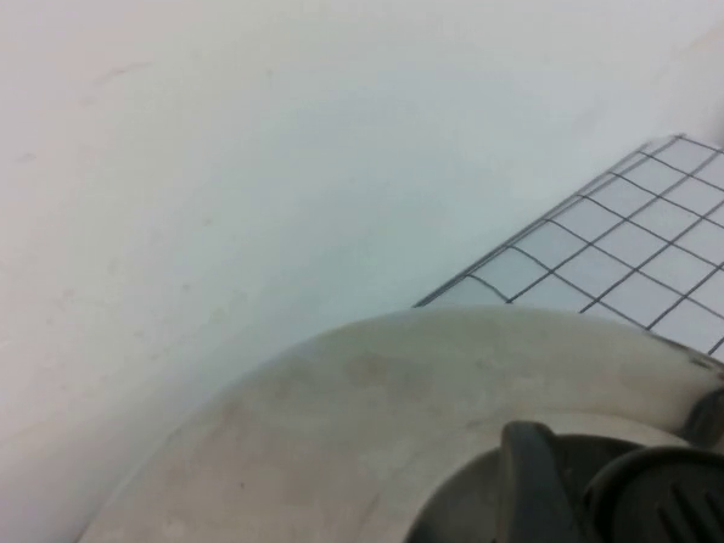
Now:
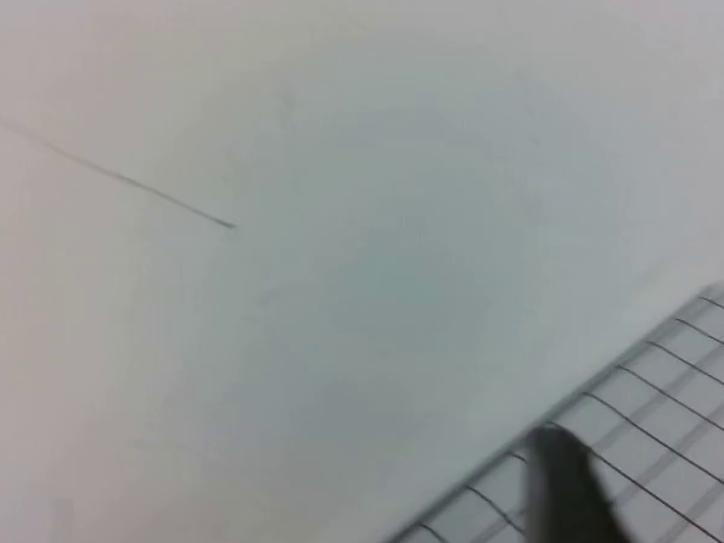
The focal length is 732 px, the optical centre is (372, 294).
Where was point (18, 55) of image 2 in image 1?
out of view
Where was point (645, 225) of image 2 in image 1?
[586, 48]
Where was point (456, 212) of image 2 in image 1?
out of view
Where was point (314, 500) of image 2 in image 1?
[204, 342]
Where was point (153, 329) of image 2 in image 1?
out of view
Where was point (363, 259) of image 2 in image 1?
[242, 28]
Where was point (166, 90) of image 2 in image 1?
out of view
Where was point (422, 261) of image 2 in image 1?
[322, 46]
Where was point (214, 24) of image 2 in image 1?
out of view
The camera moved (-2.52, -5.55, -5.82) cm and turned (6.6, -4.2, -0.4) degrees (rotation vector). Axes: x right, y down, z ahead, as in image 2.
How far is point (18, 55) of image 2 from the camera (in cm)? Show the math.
Same point in image 1: out of view, so can't triangulate
Depth by eye ≈ 22.7 cm
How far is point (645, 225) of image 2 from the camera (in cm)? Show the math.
Same point in image 1: (586, 48)
Lens distortion: small
Without the rotation = (586, 48) rotated by (-6.6, 4.2, 0.4) degrees = (639, 136)
Parallax in y = 136 - 225 = -89 px
Pixels from centre = 136 - 294 = -158 px
Depth = (focal length * move down - pixels from centre * move ahead) / parallax = (732 * (-5.55) - (-158) * (-5.82)) / (-89) = (-4062.6 - 919.56) / (-89) = -4982.16 / (-89) = 56.0 cm
